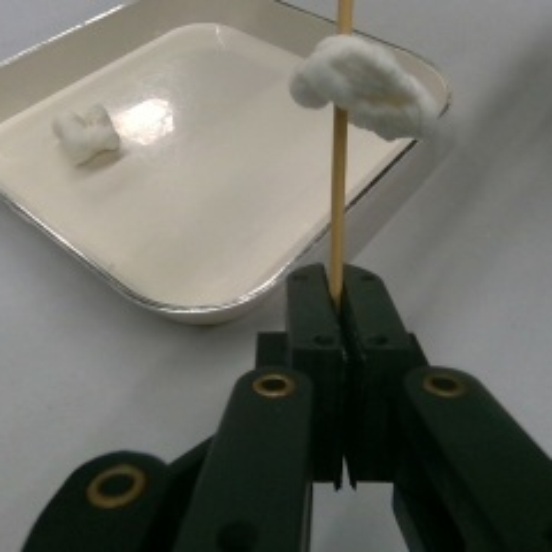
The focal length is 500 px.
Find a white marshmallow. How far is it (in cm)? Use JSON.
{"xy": [86, 132], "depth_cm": 17.5}
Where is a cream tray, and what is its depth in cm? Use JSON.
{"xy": [187, 215], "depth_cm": 17.0}
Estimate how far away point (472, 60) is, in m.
0.232
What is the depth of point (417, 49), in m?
0.238
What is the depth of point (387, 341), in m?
0.078
